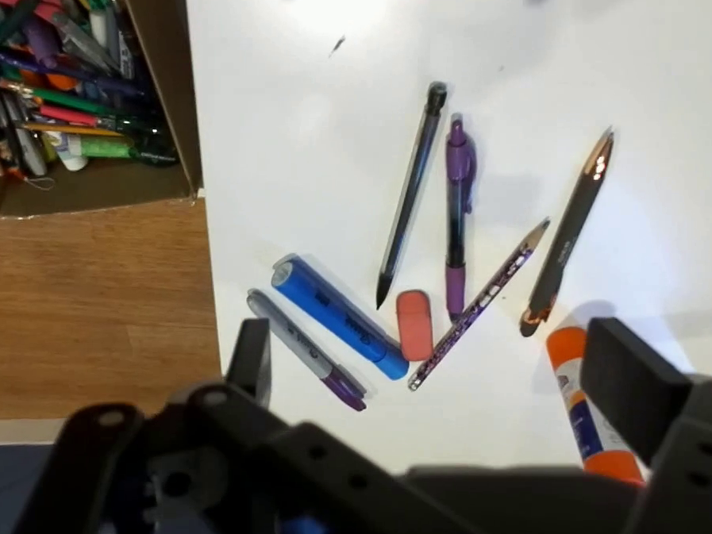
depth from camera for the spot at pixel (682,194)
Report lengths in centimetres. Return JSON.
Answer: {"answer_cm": 31.5}
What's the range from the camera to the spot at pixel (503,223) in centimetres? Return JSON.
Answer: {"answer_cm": 32.4}
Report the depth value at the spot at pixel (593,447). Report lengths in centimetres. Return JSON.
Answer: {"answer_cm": 32.6}
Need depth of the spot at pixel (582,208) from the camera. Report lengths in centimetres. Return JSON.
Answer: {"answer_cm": 31.1}
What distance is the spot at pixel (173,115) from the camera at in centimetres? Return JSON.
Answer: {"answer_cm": 50.5}
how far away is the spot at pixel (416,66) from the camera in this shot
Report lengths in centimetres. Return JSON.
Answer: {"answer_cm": 26.2}
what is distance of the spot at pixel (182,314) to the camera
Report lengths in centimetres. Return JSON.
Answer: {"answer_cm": 149.9}
